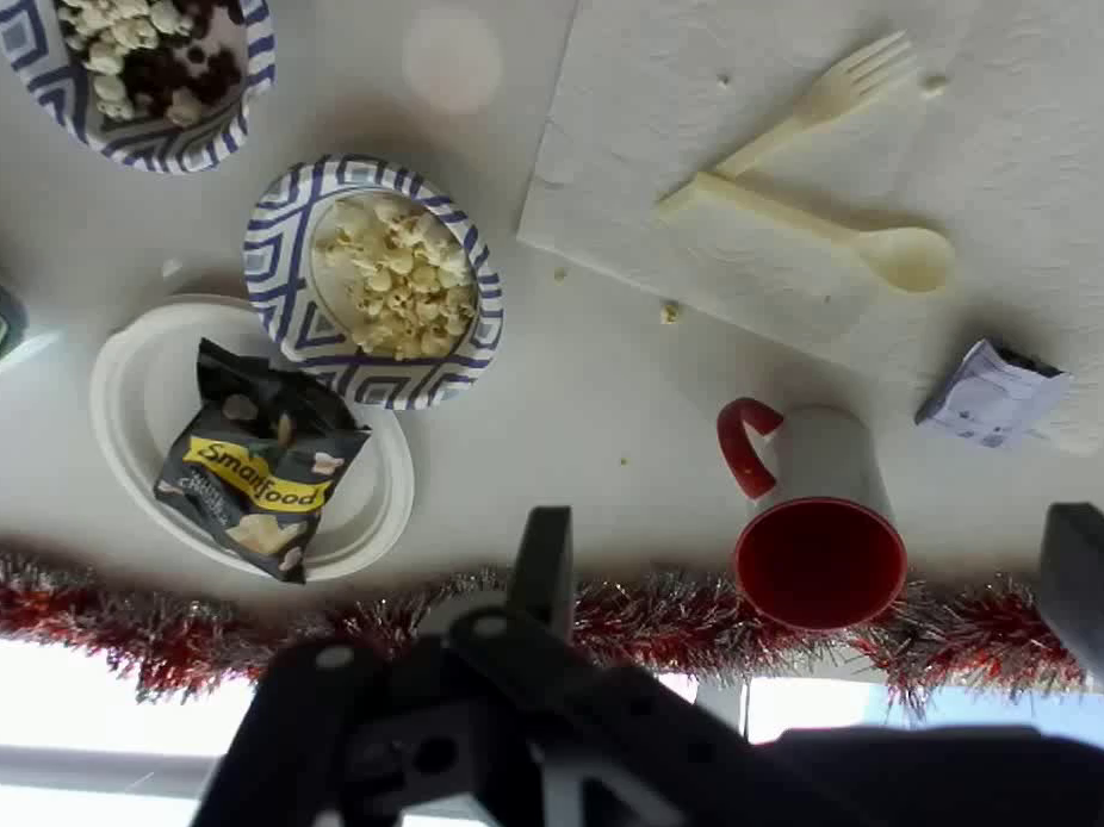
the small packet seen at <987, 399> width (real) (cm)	6.1
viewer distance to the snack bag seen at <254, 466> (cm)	55.7
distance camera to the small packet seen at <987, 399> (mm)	495
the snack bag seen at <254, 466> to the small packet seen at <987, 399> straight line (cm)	44.9
